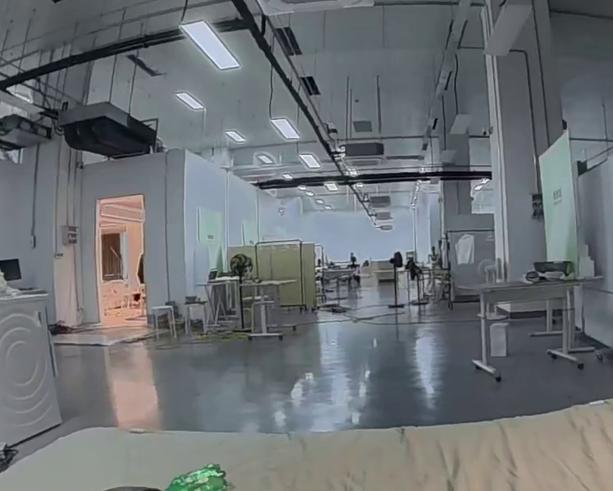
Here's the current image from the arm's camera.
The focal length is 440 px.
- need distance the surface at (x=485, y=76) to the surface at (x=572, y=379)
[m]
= 5.85
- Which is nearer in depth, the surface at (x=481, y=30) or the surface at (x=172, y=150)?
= surface at (x=481, y=30)
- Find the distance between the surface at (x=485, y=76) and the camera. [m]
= 6.90
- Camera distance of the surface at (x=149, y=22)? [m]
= 6.22
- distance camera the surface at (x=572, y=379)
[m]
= 2.75
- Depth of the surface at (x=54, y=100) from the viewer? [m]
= 6.88
